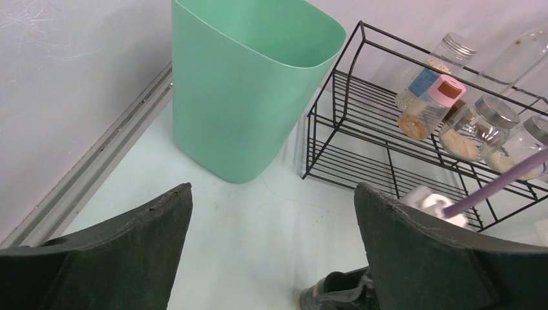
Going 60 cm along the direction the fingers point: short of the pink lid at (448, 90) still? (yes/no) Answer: No
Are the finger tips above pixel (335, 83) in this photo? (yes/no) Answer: No
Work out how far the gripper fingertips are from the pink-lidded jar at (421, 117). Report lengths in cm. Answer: 43.6 cm
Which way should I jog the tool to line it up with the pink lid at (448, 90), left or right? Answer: Right
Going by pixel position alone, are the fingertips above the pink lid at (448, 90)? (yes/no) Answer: No
